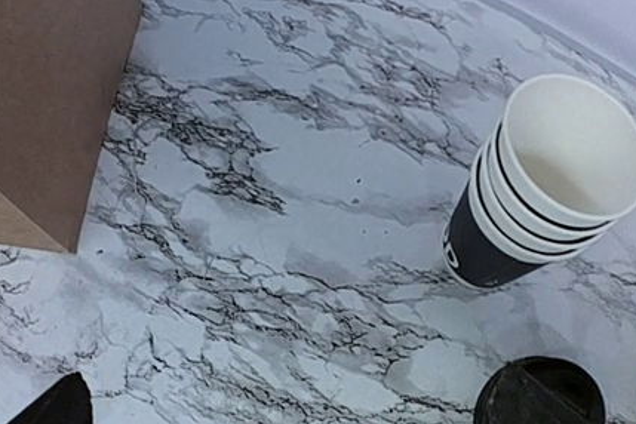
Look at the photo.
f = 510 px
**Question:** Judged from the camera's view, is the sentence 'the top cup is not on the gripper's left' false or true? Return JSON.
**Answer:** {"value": "true"}

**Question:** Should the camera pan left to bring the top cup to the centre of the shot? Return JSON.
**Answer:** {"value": "no"}

